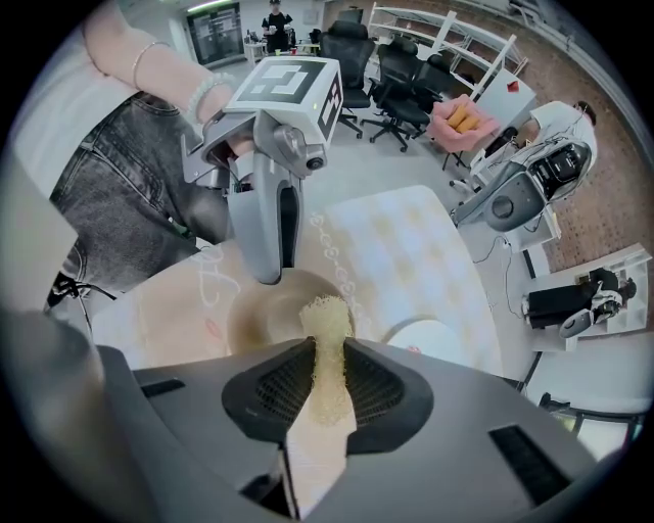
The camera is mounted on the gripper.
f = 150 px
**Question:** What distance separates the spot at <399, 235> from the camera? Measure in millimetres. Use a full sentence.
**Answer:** The spot at <399, 235> sits 225 millimetres from the camera.

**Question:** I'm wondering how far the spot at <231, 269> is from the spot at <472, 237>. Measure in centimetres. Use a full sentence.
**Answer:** The distance from the spot at <472, 237> to the spot at <231, 269> is 210.0 centimetres.

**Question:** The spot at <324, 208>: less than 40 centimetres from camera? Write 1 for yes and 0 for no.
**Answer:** 1

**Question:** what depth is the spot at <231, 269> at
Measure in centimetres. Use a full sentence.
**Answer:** In this image, the depth of the spot at <231, 269> is roughly 18.2 centimetres.

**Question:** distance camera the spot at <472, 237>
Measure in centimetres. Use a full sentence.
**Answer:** Looking through the camera, the spot at <472, 237> is about 135.1 centimetres away.

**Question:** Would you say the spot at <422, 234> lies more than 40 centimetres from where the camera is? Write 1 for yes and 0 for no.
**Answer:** 0

